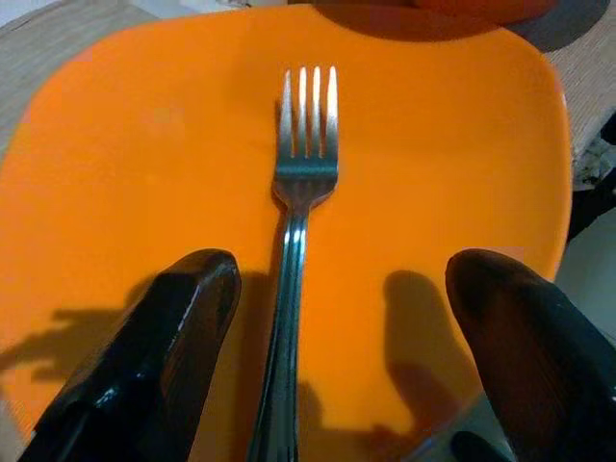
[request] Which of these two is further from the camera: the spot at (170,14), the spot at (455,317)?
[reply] The spot at (170,14) is more distant.
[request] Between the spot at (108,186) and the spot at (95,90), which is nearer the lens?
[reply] The spot at (108,186) sits closer.
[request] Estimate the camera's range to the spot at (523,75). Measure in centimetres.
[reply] 15.2 cm from the camera.
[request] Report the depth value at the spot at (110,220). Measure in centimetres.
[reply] It's 14.6 cm away.
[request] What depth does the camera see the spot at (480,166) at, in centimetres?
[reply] Looks like 14.2 cm.
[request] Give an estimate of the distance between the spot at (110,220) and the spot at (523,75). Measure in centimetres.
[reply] roughly 16.8 cm
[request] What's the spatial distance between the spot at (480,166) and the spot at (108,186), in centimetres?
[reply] Roughly 14.3 cm in a straight line.
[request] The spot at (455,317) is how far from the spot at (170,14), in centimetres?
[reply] Approximately 24.7 cm.
